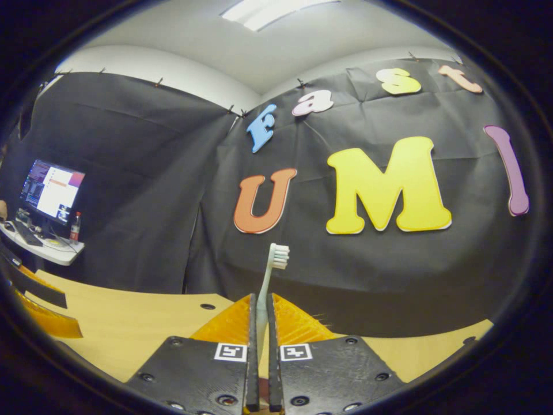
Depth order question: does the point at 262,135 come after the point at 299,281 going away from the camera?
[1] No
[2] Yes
[2]
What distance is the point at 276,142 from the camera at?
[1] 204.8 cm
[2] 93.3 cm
[2]
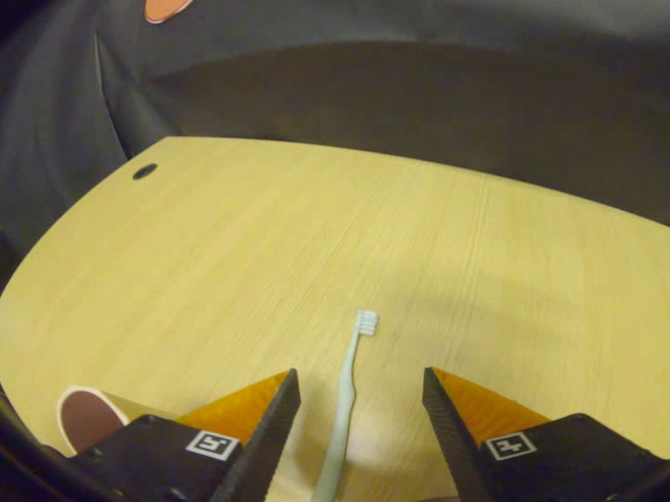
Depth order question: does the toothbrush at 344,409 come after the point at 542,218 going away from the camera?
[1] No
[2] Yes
[1]
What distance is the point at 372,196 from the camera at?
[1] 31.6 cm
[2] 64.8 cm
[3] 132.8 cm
[1]
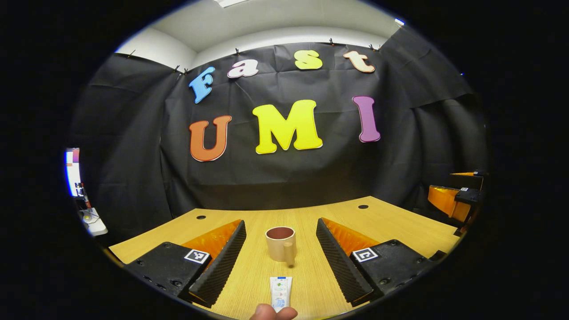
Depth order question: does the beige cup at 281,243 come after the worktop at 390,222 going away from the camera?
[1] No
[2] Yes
[1]
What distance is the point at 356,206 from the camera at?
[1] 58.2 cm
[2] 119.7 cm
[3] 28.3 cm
[1]
